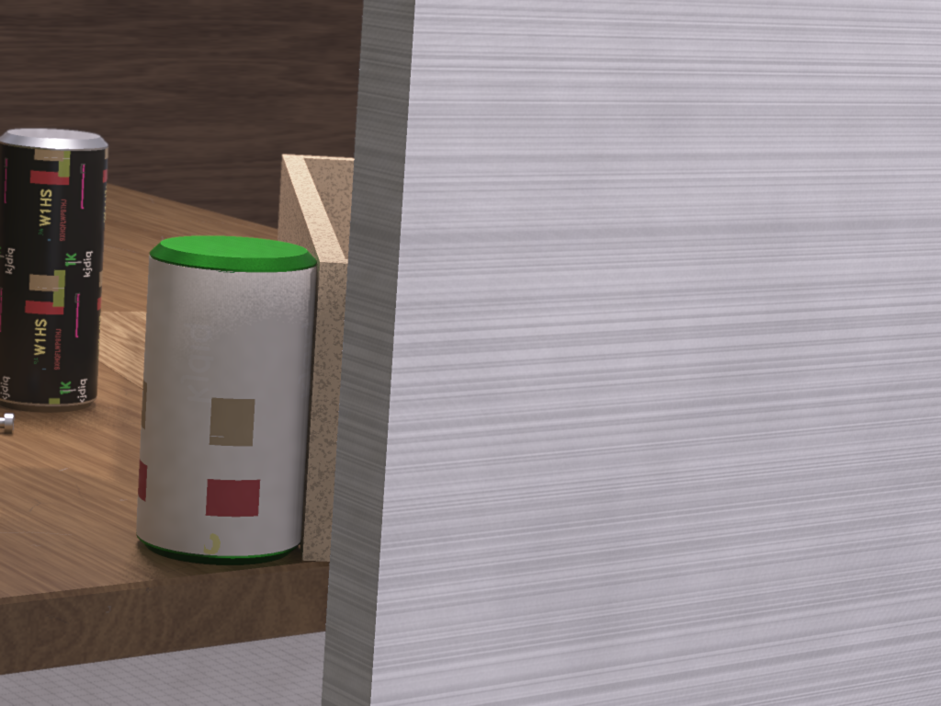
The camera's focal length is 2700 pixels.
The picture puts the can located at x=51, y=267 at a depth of 4.3 ft.
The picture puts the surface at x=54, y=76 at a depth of 15.3 ft.
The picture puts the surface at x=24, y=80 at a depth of 15.1 ft.
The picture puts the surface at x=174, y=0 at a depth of 15.7 ft.
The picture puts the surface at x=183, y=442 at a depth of 3.4 ft.
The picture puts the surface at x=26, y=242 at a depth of 4.3 ft.
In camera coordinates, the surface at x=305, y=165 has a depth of 4.5 ft.
